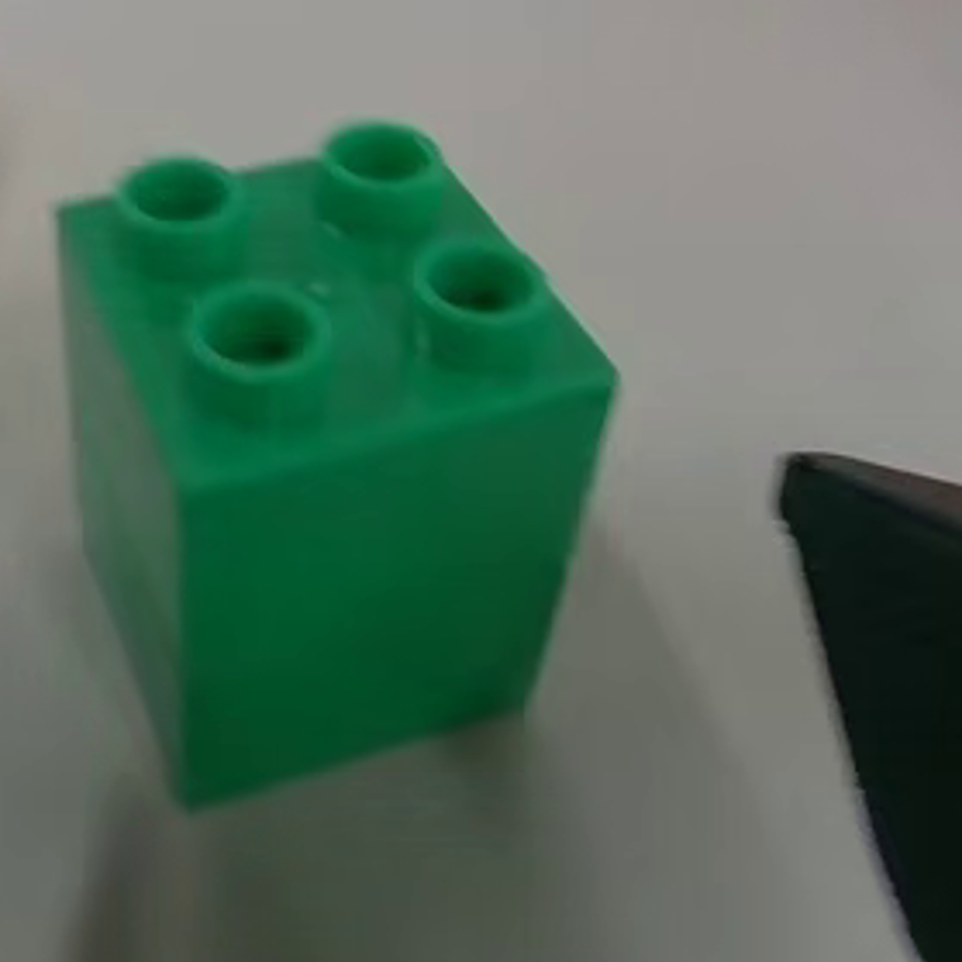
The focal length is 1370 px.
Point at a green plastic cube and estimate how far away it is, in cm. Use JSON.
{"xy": [336, 436], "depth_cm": 9.0}
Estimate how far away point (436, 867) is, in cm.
10.6
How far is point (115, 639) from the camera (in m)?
0.120
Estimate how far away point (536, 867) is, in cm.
10.6
